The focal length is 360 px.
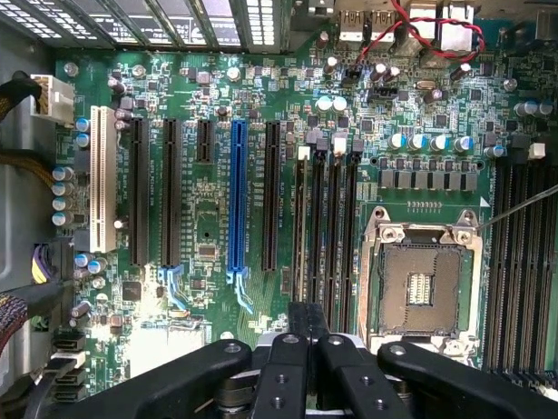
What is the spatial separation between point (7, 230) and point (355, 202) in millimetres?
196

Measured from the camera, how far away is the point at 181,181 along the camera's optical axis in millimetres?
219

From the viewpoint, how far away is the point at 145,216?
0.707 feet

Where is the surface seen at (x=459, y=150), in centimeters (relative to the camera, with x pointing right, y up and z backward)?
(11.1, 3.6, -21.8)

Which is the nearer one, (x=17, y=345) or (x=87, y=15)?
(x=87, y=15)

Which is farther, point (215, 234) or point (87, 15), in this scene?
point (215, 234)

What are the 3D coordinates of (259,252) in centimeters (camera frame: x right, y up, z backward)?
(-1.2, -2.7, -22.2)

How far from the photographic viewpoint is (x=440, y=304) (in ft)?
0.735

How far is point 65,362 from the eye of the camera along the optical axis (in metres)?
0.213

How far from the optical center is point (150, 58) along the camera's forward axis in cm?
21.5

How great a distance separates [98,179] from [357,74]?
161 millimetres

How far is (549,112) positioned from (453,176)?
72 millimetres

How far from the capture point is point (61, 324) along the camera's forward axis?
8.31 inches

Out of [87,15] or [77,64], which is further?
[77,64]

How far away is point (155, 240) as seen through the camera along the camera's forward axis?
22.0cm

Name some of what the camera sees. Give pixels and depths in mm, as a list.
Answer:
- processor socket (421, 280): 224 mm
- motherboard (214, 108): 217 mm

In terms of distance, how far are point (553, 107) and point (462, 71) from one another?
0.213ft

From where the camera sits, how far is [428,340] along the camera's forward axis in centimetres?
22.4
